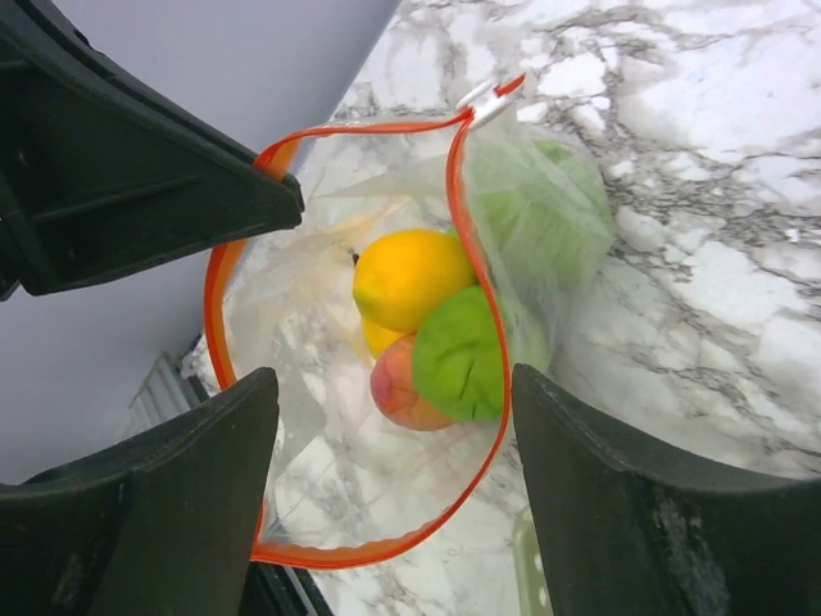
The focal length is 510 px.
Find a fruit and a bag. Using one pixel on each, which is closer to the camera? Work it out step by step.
Fruit: at (400, 403), depth ≈ 26.3 cm
Bag: at (361, 487), depth ≈ 41.0 cm
Compare the depths: 26.3 < 41.0
Closer to the camera: fruit
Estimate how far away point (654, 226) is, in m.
0.324
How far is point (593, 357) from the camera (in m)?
0.326
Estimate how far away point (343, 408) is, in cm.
44.5
